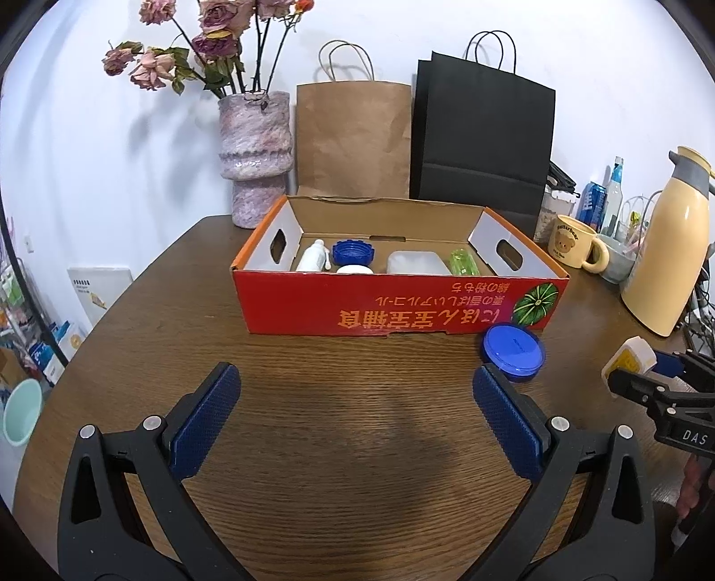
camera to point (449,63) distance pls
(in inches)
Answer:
12.4 in
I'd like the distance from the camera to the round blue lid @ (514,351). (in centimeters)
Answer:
21.2 cm
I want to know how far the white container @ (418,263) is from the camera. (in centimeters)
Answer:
29.2 cm
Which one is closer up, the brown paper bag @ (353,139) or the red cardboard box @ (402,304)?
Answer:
the red cardboard box
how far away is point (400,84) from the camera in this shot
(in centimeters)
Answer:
37.7 cm
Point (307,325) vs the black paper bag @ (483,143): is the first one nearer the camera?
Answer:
yep
